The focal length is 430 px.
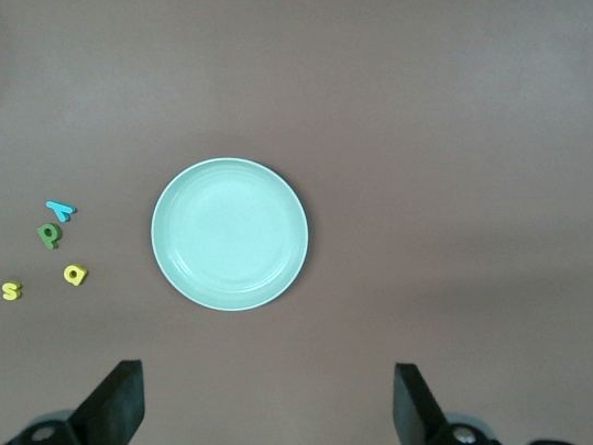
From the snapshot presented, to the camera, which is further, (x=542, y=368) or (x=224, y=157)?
(x=542, y=368)

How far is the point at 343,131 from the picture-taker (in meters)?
0.539

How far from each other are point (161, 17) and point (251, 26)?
0.112 meters

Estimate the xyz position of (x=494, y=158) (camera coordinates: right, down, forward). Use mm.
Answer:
(254, -82, 540)

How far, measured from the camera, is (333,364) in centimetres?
59.5

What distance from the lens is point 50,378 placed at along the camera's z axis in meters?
0.612

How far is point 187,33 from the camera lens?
0.522 metres

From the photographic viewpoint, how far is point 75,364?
0.607m

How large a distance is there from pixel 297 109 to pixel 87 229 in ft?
1.056

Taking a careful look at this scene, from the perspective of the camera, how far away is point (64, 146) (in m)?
0.552

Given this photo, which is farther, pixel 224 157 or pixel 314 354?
pixel 314 354

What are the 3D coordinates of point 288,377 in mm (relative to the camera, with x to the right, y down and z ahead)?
(-11, 219, 601)

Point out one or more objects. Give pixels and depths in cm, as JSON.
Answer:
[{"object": "green plate", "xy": [228, 234], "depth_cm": 56.3}]

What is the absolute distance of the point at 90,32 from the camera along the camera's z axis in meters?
0.525

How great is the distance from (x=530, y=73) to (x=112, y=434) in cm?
58.0

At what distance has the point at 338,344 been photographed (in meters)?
0.590

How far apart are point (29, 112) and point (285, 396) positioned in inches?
20.18
